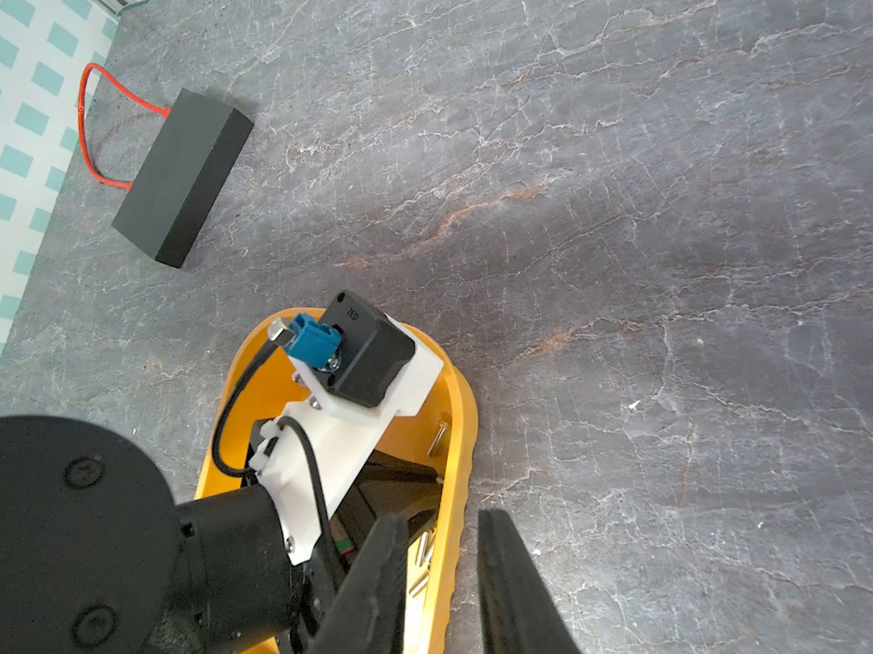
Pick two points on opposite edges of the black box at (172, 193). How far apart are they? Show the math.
Real size ≈ 15.9 cm
Edge pixels: (143, 250), (219, 102)
Size in the image = √((219 - 143)² + (250 - 102)²) = 166 px
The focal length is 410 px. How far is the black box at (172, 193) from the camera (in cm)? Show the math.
Distance from the camera = focal length · real size / size in the image = 410 · 15.9 / 166 = 39.3 cm
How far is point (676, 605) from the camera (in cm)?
20.5
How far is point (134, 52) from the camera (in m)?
0.564
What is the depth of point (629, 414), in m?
0.233
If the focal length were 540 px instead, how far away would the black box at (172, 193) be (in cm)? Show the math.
Distance from the camera = focal length · real size / size in the image = 540 · 15.9 / 166 = 51.7 cm
